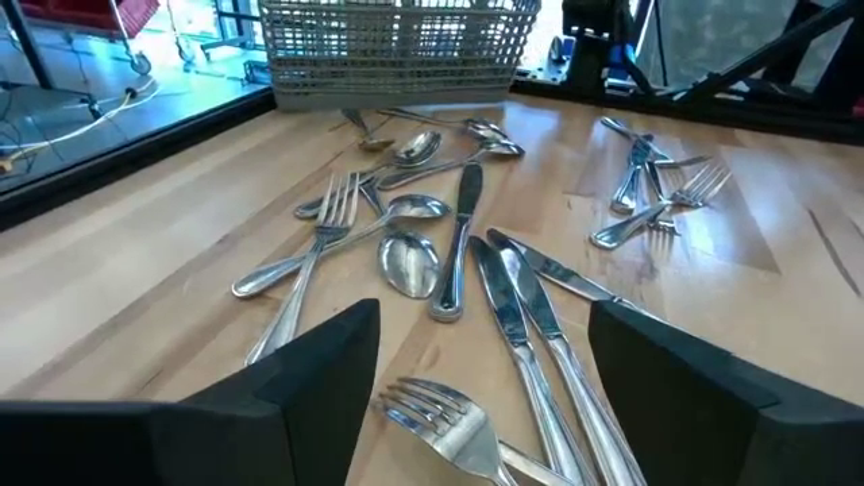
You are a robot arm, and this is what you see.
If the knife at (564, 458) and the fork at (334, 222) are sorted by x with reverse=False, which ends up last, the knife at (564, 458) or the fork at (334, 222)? the knife
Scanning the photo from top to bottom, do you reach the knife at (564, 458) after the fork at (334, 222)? yes
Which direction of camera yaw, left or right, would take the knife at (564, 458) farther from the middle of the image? left
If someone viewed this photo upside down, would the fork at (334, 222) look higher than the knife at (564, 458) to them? no
